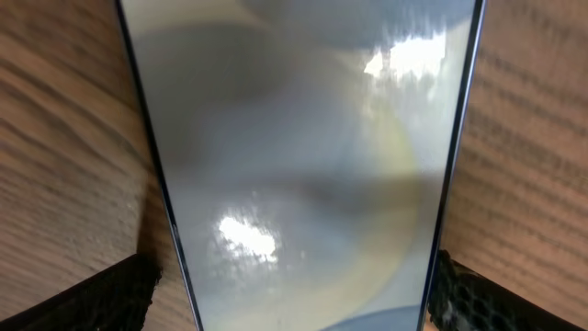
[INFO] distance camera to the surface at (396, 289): 0.099 m
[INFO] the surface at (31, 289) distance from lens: 0.100 m
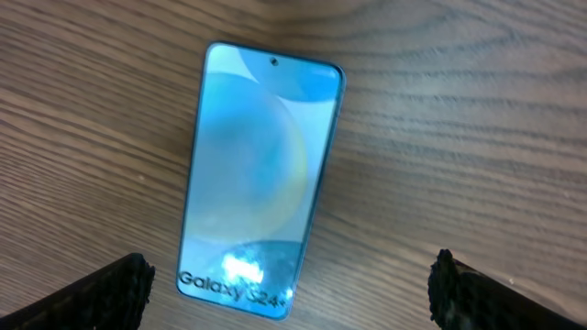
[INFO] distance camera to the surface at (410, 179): 0.169 m
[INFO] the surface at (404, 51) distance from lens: 0.155 m
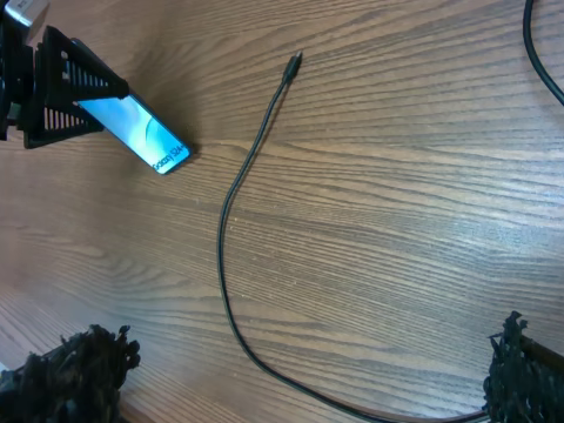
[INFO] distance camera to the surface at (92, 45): 0.620 m
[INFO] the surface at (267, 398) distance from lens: 0.375 m
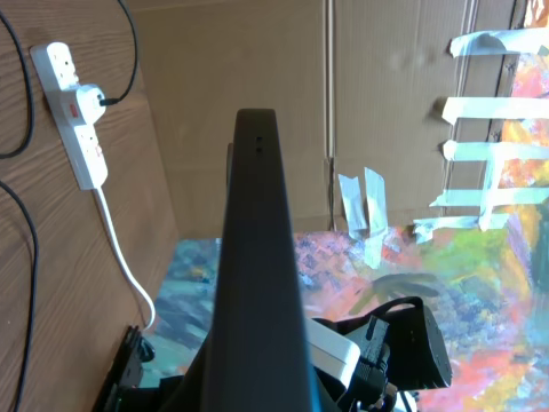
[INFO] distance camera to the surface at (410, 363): 0.255 m
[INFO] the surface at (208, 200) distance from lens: 1.028 m
